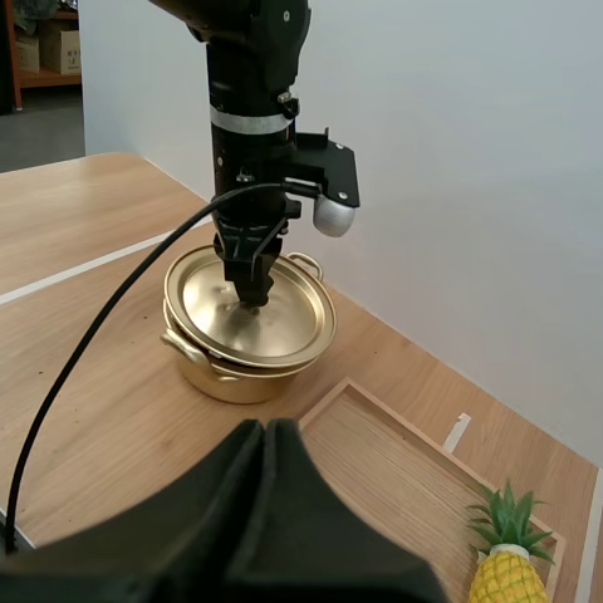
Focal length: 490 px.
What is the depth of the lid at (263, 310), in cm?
48.4
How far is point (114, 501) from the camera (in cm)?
38.0
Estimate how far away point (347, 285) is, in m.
0.667
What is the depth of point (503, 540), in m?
0.391
